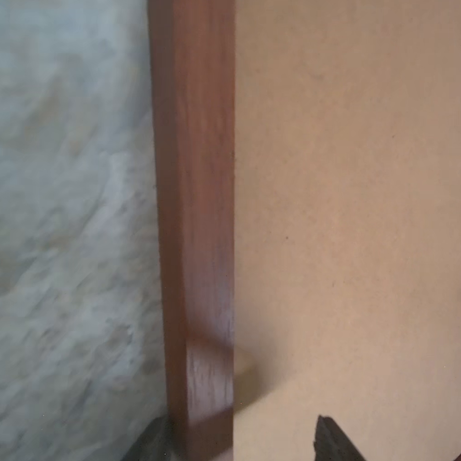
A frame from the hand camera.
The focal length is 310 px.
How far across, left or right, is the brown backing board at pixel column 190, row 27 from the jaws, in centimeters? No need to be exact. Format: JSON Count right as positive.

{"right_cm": -1}

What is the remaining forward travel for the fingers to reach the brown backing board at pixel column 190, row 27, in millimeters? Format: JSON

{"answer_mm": 19}

